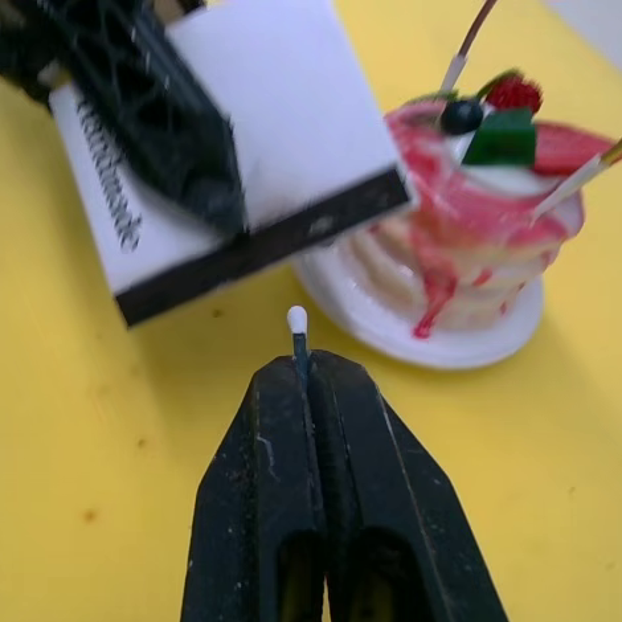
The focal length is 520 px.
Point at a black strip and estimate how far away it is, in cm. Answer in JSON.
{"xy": [381, 192], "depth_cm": 12.9}
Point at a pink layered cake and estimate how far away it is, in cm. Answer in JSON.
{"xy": [451, 264], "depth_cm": 18.5}
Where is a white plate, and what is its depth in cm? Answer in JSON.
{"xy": [328, 281], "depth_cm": 21.9}
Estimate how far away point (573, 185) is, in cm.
16.5
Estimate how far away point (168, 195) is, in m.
0.13
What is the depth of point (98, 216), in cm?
14.5
